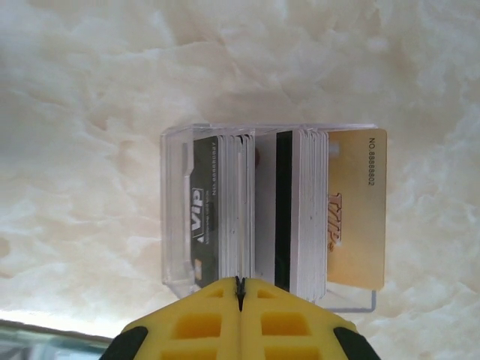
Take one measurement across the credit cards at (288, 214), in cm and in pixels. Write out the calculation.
Actual span ≈ 3.5 cm
Edges: (257, 214), (326, 215)
Span in pixels = √((326 − 257)² + (215 − 214)²) = 69 px
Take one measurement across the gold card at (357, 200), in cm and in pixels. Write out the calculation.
Actual span ≈ 8.4 cm
Edges: (356, 286), (358, 129)
Span in pixels = √((358 − 356)² + (286 − 129)²) = 157 px
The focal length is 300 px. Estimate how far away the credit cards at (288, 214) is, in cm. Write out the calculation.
Distance = focal length × actual span / span in pixels = 300 × 3.5 / 69 = 15.2 cm
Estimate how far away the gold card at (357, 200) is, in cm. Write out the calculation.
Distance = focal length × actual span / span in pixels = 300 × 8.4 / 157 = 16.1 cm
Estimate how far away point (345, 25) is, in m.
0.219
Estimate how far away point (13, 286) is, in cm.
18.4
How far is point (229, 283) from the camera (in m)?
0.085
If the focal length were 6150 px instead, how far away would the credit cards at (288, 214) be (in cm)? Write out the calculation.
Distance = focal length × actual span / span in pixels = 6150 × 3.5 / 69 = 312.0 cm
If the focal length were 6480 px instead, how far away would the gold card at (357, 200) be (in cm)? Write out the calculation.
Distance = focal length × actual span / span in pixels = 6480 × 8.4 / 157 = 346.7 cm
